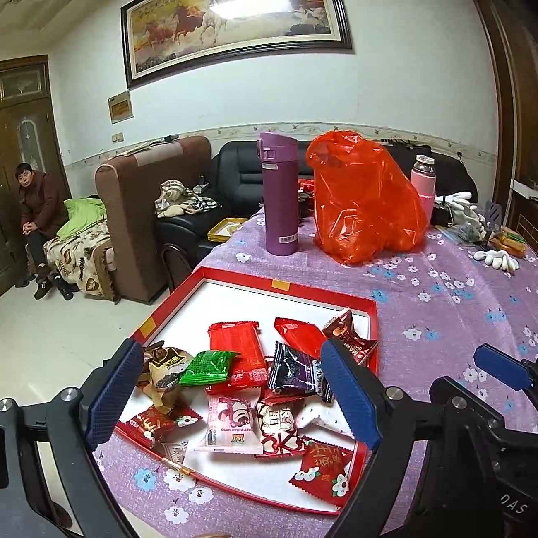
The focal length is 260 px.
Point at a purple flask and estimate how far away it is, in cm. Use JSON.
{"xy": [279, 193], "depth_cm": 41.0}
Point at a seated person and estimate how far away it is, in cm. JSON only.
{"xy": [37, 211], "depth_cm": 174.4}
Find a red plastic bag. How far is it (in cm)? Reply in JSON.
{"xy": [366, 199], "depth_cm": 38.3}
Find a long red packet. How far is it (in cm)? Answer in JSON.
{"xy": [242, 359], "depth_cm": 23.3}
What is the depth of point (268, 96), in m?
1.498
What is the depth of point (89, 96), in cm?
192.1
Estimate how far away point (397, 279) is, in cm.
36.3
